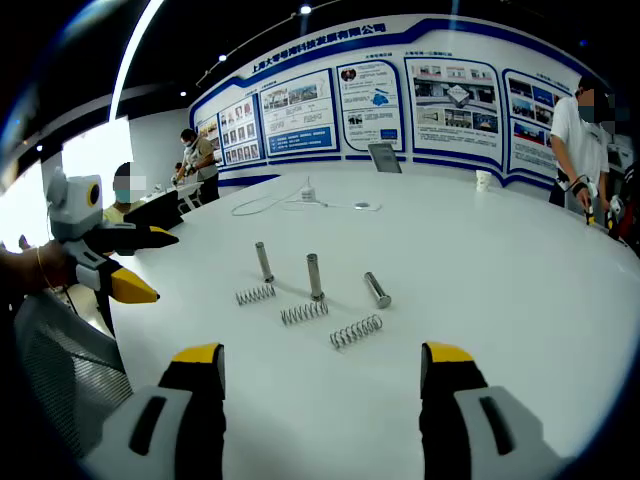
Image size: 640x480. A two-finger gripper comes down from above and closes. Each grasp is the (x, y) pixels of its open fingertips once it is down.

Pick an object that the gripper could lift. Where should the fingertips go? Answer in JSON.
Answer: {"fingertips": [[363, 293], [387, 288]]}

